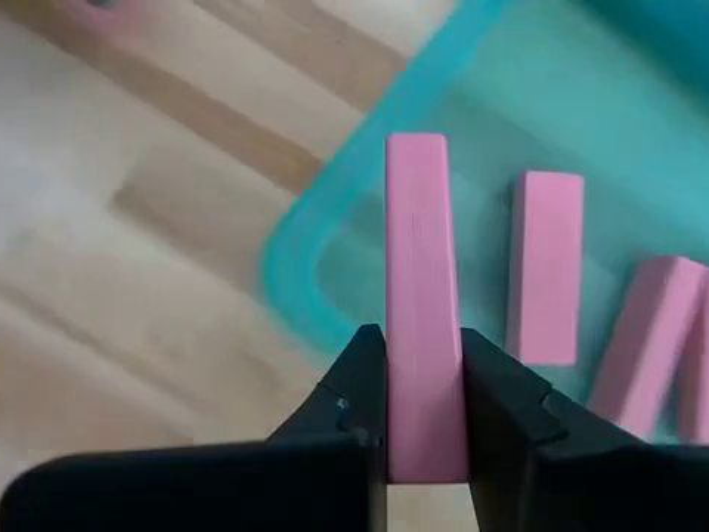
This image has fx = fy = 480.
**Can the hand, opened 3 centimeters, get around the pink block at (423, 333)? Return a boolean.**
true

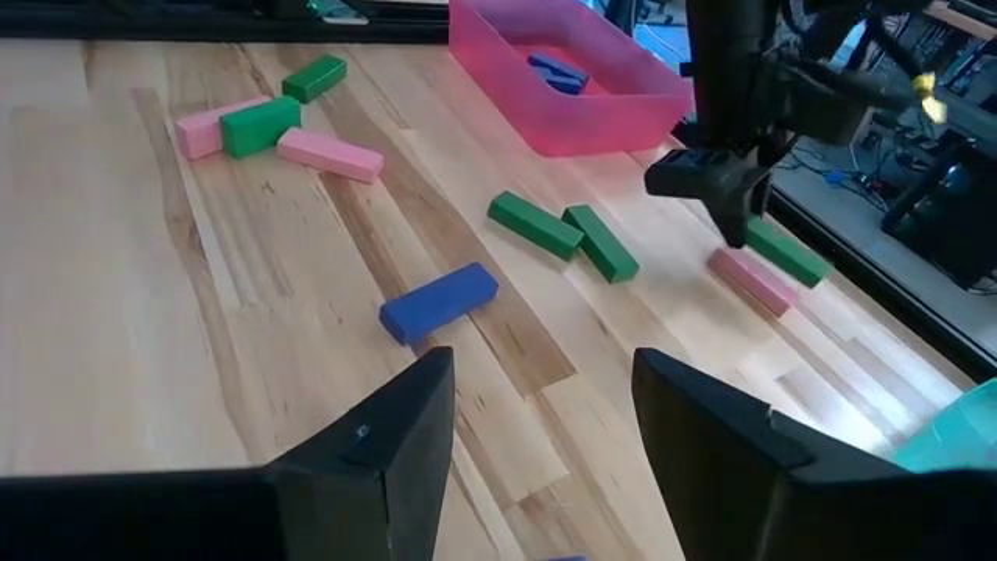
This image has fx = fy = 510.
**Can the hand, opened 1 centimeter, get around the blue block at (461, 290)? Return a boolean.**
false

